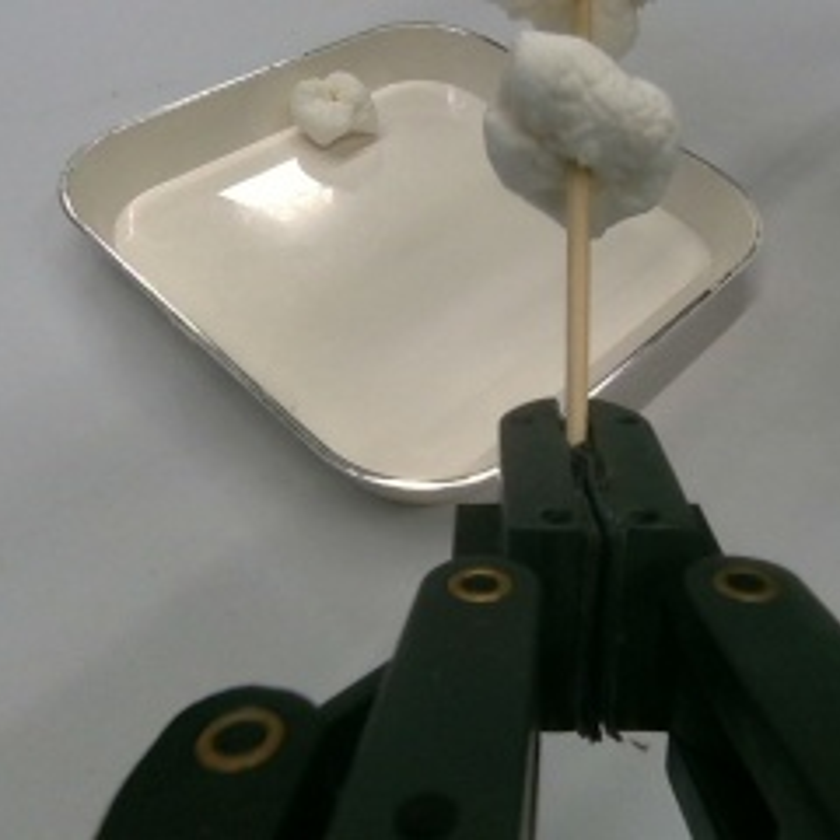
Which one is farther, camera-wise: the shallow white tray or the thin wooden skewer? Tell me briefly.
The shallow white tray is more distant.
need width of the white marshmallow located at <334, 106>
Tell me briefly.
Around 0.024 m across.
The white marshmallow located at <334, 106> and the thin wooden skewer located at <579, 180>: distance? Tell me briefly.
They're about 0.143 m apart.
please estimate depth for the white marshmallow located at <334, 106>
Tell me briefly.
Maybe 0.230 m.
